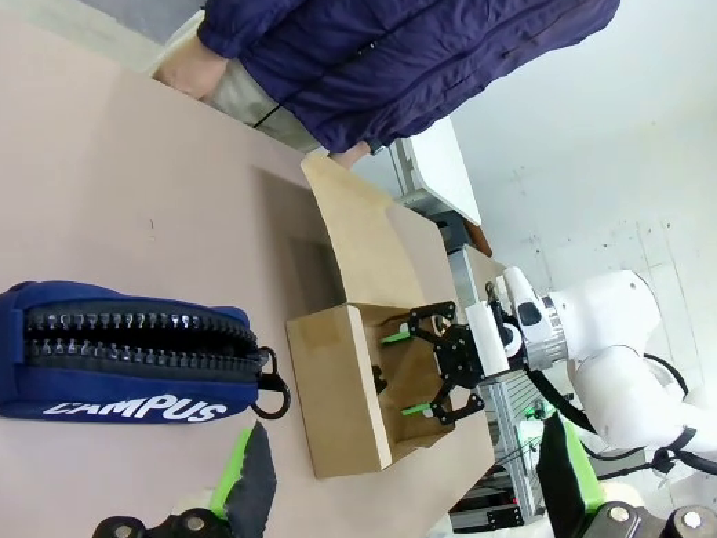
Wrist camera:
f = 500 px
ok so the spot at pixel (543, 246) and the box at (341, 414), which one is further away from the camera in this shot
The spot at pixel (543, 246).
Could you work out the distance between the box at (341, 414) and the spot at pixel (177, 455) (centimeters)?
About 19.5 cm.
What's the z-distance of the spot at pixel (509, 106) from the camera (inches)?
About 102.5 in.
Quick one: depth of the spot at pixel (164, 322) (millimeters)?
About 284 mm.
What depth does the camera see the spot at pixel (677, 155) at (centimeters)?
About 292.2 cm.
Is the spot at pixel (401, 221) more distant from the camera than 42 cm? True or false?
True.
